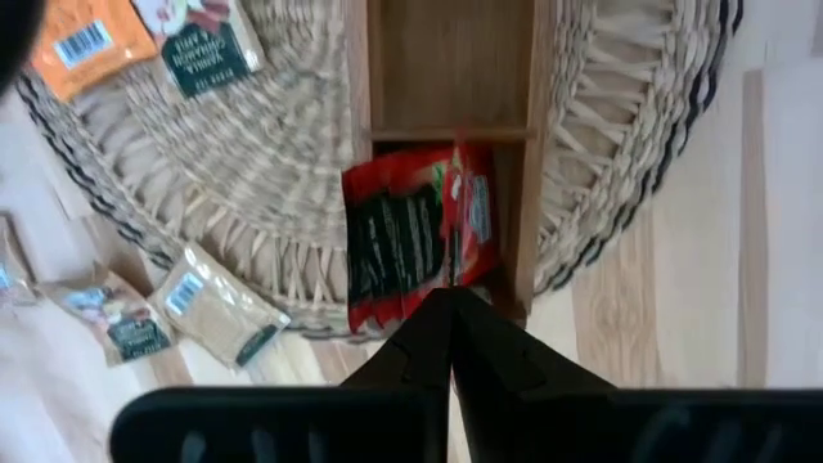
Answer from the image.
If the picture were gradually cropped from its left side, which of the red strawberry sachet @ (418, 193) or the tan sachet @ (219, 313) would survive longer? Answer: the red strawberry sachet
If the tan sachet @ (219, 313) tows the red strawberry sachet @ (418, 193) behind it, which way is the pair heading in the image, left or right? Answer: left
